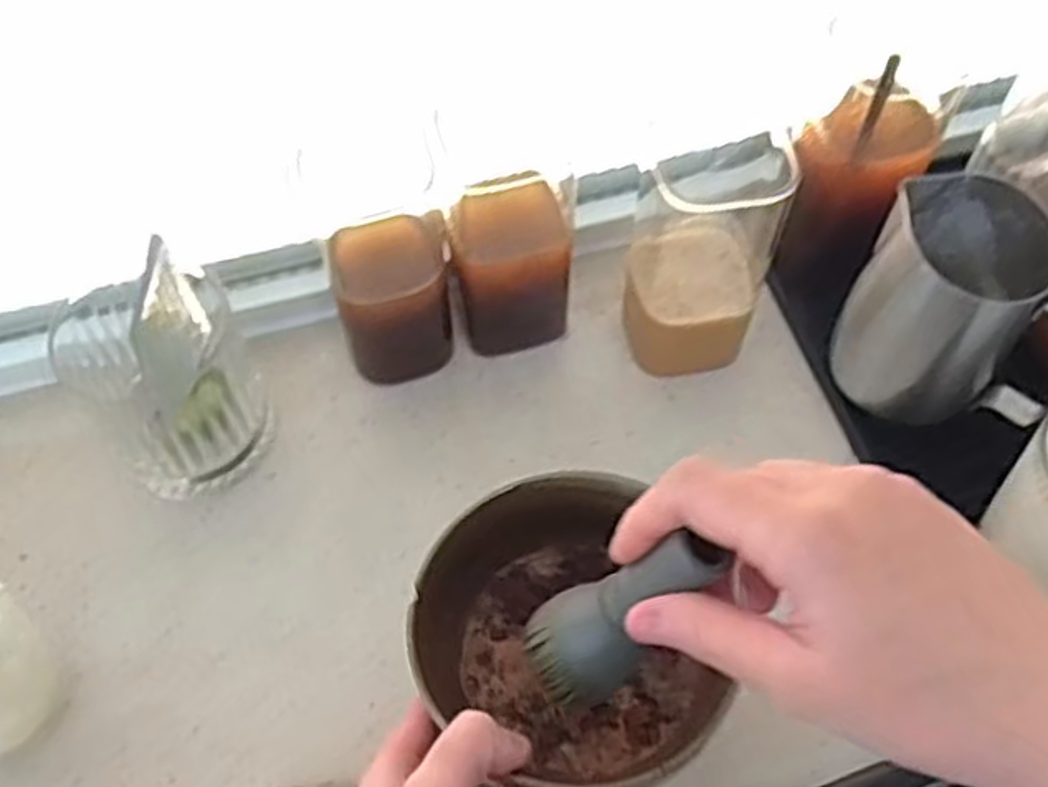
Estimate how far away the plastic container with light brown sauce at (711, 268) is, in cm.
50.4
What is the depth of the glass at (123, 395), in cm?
49.6
